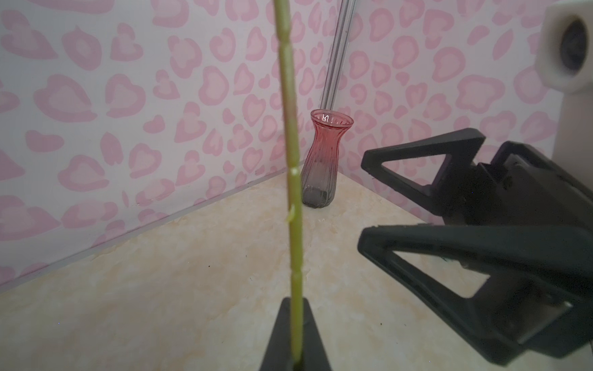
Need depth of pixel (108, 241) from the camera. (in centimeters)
43.2

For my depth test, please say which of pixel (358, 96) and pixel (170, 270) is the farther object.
pixel (358, 96)

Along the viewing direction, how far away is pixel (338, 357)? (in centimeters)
33.3

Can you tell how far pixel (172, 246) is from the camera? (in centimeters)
43.2

